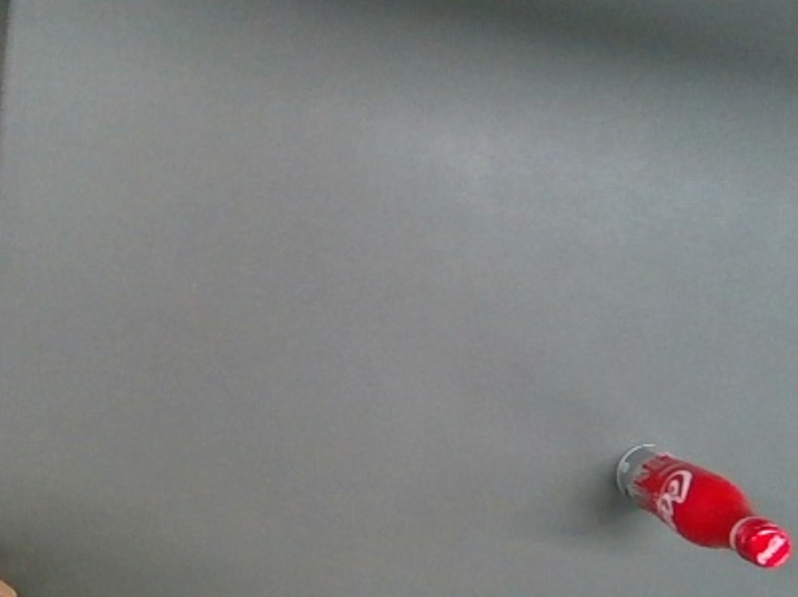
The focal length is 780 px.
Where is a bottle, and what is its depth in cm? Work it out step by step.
Pixel: (704, 509)
Edge pixels: (684, 537), (723, 479)
Size in the image = sqrt((723 - 684)^2 + (537 - 479)^2) = 70 px
Actual size ≈ 4.8 cm
Distance = focal length * actual size / size in the image = 780 * 4.8 / 70 = 53.5 cm
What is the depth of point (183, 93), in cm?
61.0
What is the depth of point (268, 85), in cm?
61.0
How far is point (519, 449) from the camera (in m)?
0.649
